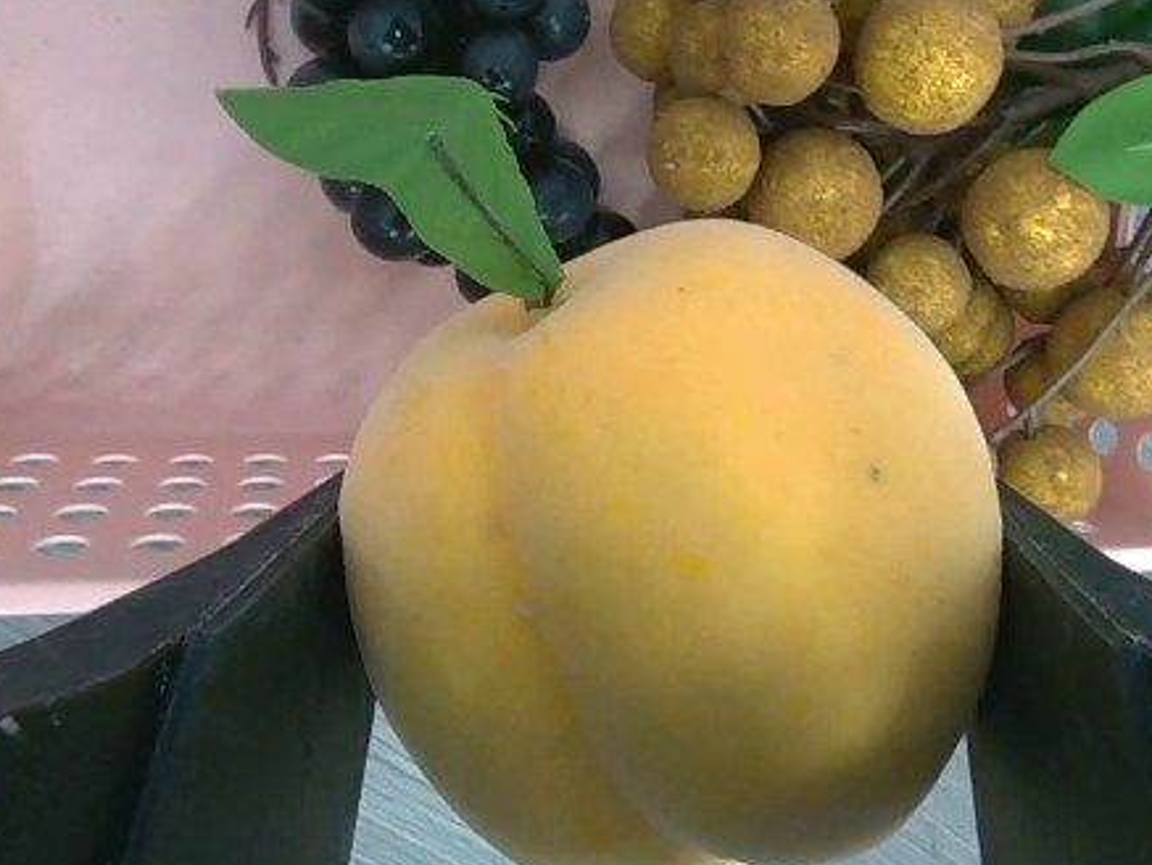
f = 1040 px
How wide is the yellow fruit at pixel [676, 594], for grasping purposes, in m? ~0.071 metres
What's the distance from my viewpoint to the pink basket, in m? ~0.227 metres
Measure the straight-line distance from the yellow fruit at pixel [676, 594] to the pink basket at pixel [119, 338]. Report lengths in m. ~0.184 metres
